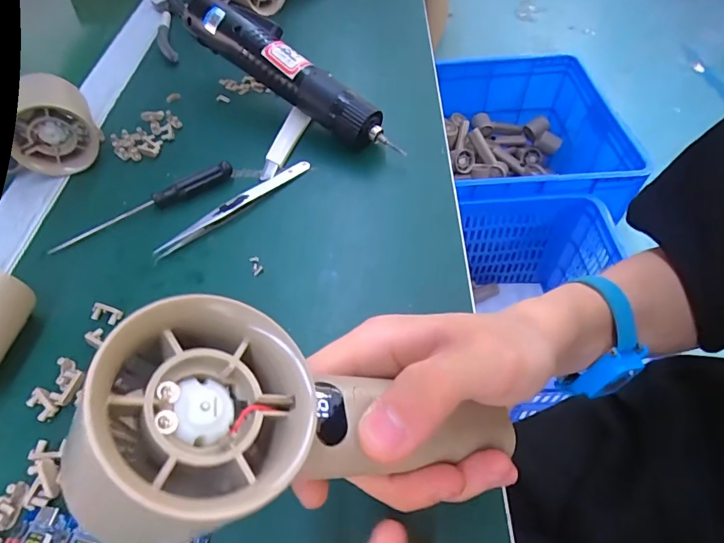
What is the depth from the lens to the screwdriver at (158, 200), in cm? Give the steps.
Opposite edges: (47, 251), (233, 167)
Real size parallel to the image plane ~ 14.6 cm
Apparent size = sqrt((233 - 47)**2 + (251 - 167)**2) = 204 px
Focal length ~ 440 px
Depth = focal length * real size / apparent size = 440 * 14.6 / 204 = 31.5 cm
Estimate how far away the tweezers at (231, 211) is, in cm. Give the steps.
Opposite edges: (155, 256), (307, 161)
Real size parallel to the image plane ~ 12.9 cm
Apparent size = sqrt((307 - 155)**2 + (256 - 161)**2) = 179 px
Depth = focal length * real size / apparent size = 440 * 12.9 / 179 = 31.7 cm
